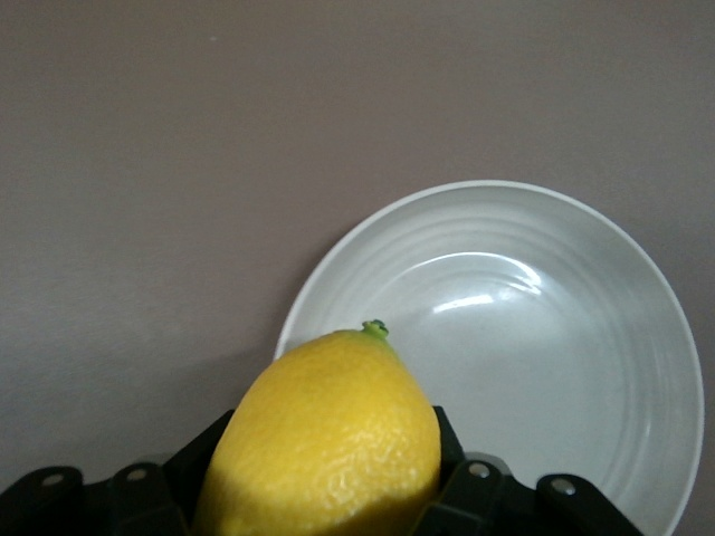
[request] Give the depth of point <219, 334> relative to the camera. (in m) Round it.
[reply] 0.20
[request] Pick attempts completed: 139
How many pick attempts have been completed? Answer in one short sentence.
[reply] 139 pick attempts have been completed.
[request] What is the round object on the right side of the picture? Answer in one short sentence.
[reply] It is a pale, glossy plate or shallow dish.
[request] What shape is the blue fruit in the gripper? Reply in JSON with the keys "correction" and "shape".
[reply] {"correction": "The fruit is yellow, not blue.", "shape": "rounded oval"}
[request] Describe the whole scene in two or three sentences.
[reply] A black gripper at the bottom of the view has a yellow lemon between its jaws. Behind the lemon, to the right, an empty pale round dish with a glossy surface rests on a plain grey-brown surface.
